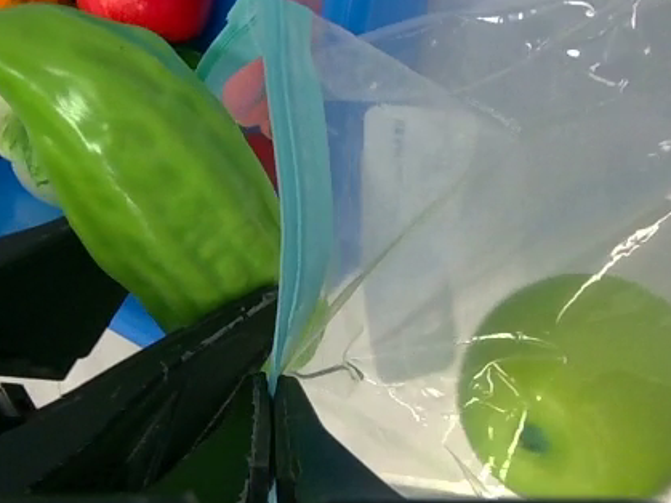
(1) Which one is less deep in the scene, point [175, 4] or point [380, 209]? Tell me briefly.
Solution: Comparing point [175, 4] with point [380, 209], the nearer to the camera is point [380, 209].
(2) Compute the depth of point [324, 473] in camera coordinates. Tell me briefly.
Solution: Looking through the camera, point [324, 473] is about 3.3 inches away.
(3) If I'm looking through this camera, how far away is point [628, 212]? Tell me briefly.
Solution: Measured from the camera, point [628, 212] is 11.6 inches away.
